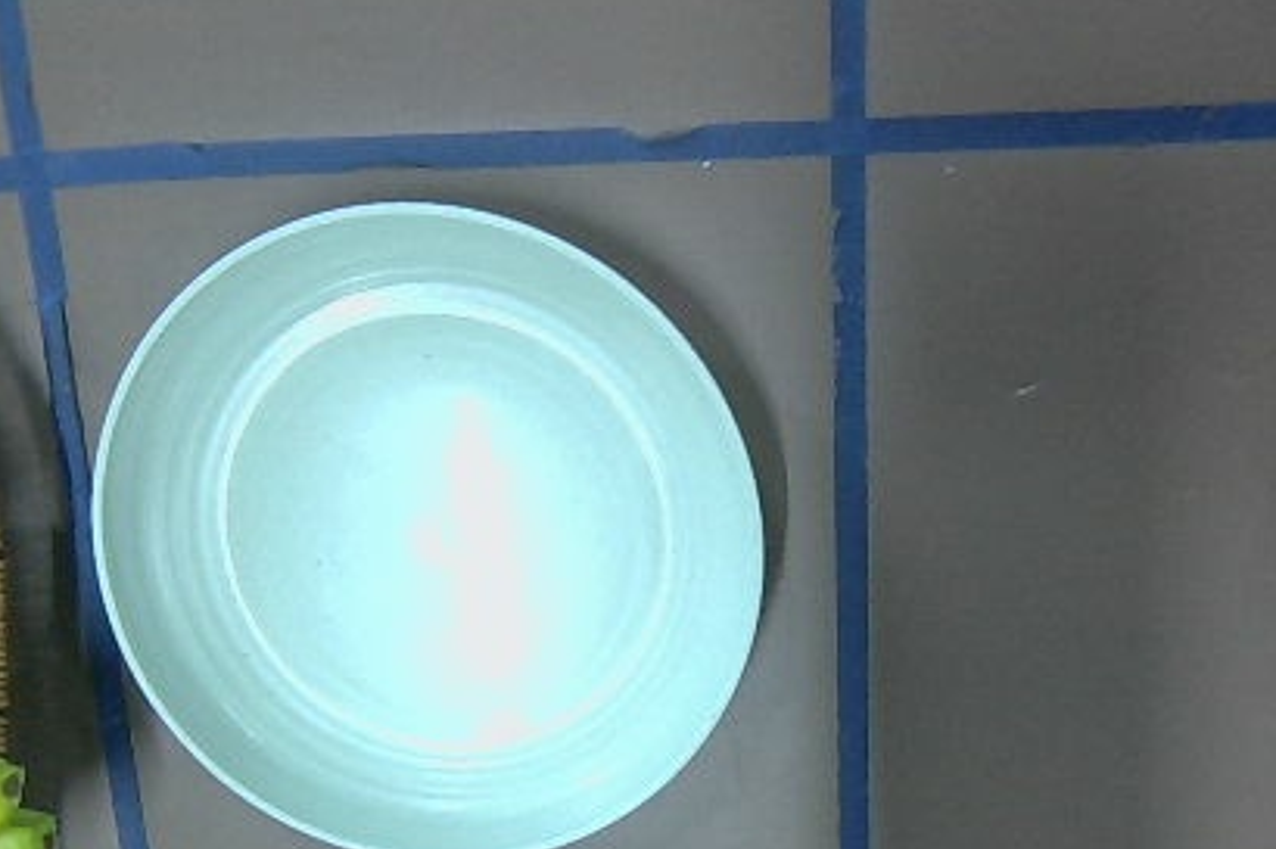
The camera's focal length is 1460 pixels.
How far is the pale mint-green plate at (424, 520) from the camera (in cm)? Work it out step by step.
Physical span: about 19.5 cm
Opposite edges: (94, 533), (760, 533)
Span in the image = 760 - 94 = 666 px
Distance from the camera = focal length * physical span / span in the image = 1460 * 19.5 / 666 = 42.7 cm
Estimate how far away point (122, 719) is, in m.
0.47
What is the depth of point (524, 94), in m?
0.41
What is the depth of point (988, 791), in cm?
46.2
